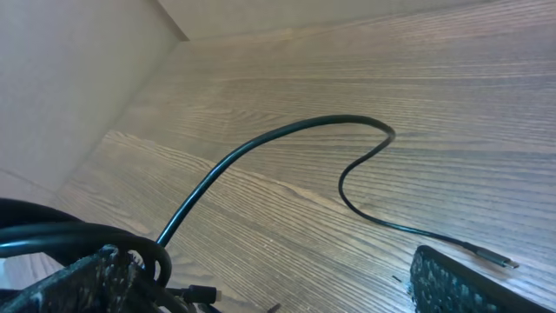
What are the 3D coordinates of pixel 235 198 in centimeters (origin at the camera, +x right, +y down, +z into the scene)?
(-6.4, 7.0, 45.5)

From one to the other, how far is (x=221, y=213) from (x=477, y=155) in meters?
0.357

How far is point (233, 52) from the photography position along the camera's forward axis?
73.8 cm

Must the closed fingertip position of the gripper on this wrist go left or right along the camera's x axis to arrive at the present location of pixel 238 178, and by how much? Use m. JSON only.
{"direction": "left", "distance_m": 0.062}

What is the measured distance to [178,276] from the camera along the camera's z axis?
425mm

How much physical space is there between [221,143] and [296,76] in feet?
0.653

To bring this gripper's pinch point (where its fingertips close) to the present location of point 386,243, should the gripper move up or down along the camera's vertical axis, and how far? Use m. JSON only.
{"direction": "down", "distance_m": 0.064}

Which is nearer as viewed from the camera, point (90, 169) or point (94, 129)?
point (90, 169)

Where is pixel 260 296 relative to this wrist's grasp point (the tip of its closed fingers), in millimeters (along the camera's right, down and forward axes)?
(-19, 141, 253)

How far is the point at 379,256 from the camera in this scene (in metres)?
0.308

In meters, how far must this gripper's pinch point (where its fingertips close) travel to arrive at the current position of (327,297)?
0.255

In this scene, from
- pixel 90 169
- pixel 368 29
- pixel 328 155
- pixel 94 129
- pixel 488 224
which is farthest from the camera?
pixel 94 129

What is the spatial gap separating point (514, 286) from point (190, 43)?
3.164 feet

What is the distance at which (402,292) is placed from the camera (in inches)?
11.02

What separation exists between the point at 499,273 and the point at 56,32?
3.301ft

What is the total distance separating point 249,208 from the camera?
43.1 cm

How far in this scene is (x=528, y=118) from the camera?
1.019 feet

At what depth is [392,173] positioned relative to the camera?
1.154ft

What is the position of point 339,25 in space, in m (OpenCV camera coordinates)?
(0.131, -0.266, 0.576)

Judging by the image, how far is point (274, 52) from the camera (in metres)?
0.640

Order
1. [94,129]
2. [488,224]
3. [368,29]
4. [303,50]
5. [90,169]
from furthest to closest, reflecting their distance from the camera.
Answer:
[94,129]
[90,169]
[303,50]
[368,29]
[488,224]

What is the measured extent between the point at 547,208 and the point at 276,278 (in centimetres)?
28.8

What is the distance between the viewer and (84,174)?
0.771m

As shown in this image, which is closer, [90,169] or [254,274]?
[254,274]

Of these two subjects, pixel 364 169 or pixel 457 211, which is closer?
pixel 457 211

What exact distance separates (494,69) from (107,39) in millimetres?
933

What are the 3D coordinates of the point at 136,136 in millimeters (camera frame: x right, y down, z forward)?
(-368, -48, 744)
